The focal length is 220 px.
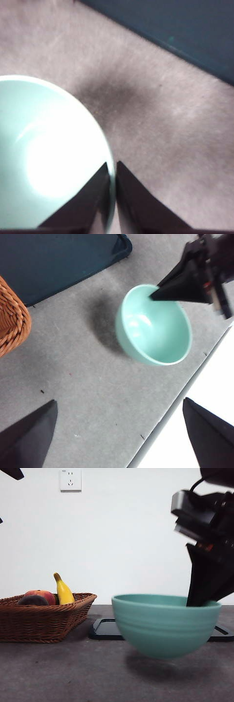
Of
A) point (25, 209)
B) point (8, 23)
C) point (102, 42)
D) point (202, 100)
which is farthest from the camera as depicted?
point (8, 23)

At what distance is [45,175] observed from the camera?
0.167 m

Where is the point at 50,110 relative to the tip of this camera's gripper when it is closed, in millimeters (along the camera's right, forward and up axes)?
(-44, 29, 34)

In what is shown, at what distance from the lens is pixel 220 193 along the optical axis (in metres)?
0.169

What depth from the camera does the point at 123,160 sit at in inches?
7.33

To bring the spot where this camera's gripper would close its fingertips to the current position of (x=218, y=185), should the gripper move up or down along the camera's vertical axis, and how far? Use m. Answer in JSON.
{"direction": "down", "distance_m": 0.023}

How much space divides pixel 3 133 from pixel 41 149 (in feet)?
0.097

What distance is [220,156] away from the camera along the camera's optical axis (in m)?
0.172

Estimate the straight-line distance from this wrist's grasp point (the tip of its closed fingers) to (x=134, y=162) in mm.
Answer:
64

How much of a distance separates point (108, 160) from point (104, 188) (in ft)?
0.052

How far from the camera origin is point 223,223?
16.6 centimetres

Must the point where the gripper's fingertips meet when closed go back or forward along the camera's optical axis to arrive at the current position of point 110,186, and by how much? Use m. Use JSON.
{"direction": "back", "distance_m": 0.020}

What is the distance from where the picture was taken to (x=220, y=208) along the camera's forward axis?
0.168 metres

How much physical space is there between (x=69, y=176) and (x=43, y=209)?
3.0 cm

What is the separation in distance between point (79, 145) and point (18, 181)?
55 mm

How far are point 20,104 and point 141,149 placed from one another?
0.328 feet

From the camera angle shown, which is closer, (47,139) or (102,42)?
(47,139)

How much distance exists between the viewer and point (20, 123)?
0.532 ft

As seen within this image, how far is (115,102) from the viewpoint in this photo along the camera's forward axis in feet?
0.634

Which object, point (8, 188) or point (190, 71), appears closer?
point (8, 188)

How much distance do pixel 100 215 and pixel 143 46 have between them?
15.0 centimetres

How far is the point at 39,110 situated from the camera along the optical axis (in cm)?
15.3

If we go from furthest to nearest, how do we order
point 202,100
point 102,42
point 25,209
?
point 102,42
point 202,100
point 25,209

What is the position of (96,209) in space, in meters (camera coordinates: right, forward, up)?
(-0.007, 0.077, -0.032)

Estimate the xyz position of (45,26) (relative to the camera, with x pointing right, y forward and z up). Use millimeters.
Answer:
(-70, 216, 89)

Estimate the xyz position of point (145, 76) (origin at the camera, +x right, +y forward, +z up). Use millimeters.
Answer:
(25, 190, 35)

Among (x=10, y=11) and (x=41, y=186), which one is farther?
(x=10, y=11)
